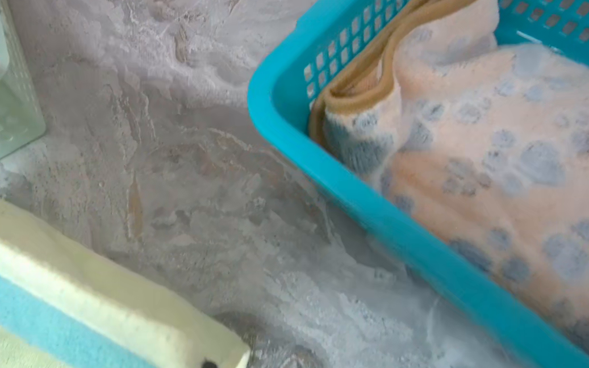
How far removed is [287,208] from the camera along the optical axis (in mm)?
292

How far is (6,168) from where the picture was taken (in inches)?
11.65

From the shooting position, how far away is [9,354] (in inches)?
9.40

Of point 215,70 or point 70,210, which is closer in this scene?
point 70,210

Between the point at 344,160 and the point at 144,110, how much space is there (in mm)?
182

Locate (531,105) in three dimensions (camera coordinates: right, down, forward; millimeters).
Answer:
(146, -49, 301)

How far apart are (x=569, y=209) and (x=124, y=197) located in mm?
290

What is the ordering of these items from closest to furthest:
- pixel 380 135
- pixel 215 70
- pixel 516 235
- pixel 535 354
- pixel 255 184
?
pixel 535 354 → pixel 380 135 → pixel 516 235 → pixel 255 184 → pixel 215 70

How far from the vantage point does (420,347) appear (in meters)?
0.262

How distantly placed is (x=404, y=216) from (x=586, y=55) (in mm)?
237

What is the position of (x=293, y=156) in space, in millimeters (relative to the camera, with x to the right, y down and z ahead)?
(-3, -13, 194)

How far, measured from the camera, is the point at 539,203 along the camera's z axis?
27.5cm

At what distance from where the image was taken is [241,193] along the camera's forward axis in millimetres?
296

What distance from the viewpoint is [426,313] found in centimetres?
27.0

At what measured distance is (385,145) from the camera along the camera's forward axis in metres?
0.252

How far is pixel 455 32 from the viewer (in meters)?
0.271

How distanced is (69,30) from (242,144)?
9.48 inches

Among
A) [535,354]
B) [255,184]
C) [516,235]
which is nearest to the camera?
[535,354]

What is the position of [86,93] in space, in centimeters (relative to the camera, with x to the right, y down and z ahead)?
(-20.1, -8.2, 33.0)

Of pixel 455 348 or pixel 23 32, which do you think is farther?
pixel 23 32

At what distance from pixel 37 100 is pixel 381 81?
0.312 meters

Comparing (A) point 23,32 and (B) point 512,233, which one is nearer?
(B) point 512,233

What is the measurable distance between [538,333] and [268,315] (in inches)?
5.61
